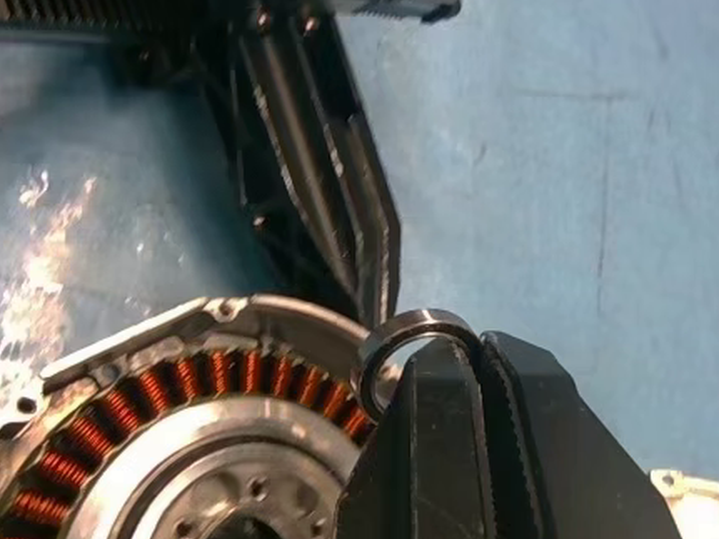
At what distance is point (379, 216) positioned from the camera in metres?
0.147

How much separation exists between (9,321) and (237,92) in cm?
6.6

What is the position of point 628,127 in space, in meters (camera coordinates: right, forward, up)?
(0.105, 0.251, 0.055)

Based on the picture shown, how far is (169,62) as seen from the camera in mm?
152

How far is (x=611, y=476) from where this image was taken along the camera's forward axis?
6.6cm

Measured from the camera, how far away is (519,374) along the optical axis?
0.083 meters

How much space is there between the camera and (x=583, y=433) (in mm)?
72

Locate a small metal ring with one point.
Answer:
[414,341]

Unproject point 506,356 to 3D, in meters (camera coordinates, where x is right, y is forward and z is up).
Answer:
(0.020, 0.089, -0.012)

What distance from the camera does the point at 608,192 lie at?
0.233 meters

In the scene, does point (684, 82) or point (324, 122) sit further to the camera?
point (684, 82)

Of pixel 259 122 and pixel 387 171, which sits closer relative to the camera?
pixel 259 122

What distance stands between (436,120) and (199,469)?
131 mm

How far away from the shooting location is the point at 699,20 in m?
0.304

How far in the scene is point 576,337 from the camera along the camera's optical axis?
0.671ft

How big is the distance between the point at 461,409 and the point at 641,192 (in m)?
0.197

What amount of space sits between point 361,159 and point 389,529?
3.97 inches

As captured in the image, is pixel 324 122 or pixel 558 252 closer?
pixel 324 122
